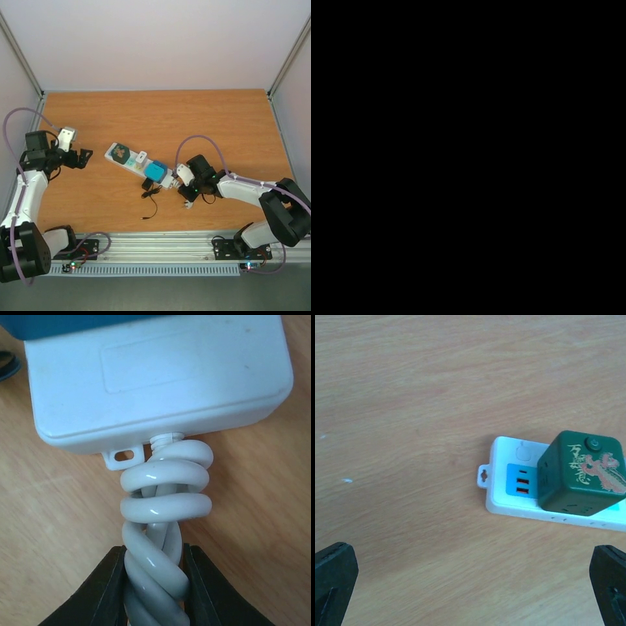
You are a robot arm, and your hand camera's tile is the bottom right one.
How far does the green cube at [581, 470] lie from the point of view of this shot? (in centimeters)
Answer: 19.4 centimeters
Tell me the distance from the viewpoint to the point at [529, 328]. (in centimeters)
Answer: 40.0 centimeters
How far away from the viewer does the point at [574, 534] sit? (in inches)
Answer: 10.5 inches
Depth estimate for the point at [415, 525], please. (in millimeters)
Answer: 248 millimeters
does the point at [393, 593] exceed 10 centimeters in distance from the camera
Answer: yep
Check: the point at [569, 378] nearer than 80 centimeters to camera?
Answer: yep
